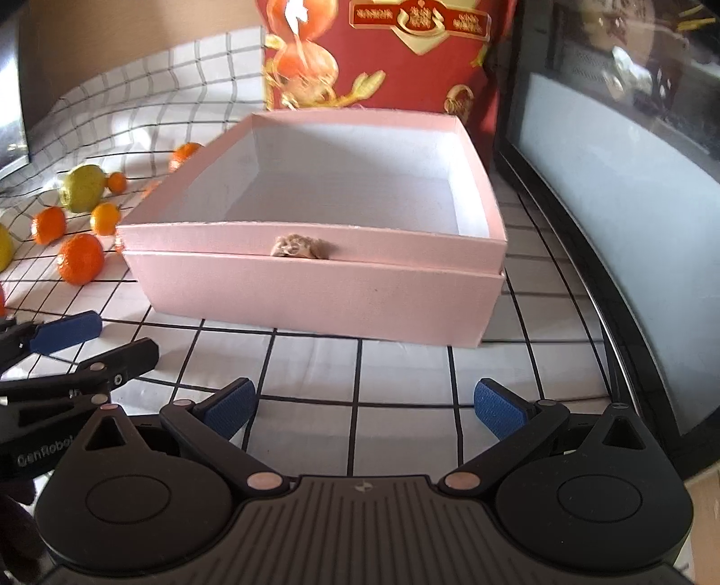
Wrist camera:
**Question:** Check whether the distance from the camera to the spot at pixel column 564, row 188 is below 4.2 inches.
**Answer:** No

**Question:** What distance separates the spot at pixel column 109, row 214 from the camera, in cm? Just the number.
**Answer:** 24.2

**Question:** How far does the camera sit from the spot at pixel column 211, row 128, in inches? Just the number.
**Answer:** 13.4

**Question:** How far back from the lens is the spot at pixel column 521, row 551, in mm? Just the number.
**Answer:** 36

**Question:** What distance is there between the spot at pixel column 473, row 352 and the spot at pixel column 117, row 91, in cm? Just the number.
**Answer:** 58.4

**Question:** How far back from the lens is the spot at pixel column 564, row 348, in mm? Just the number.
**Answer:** 167

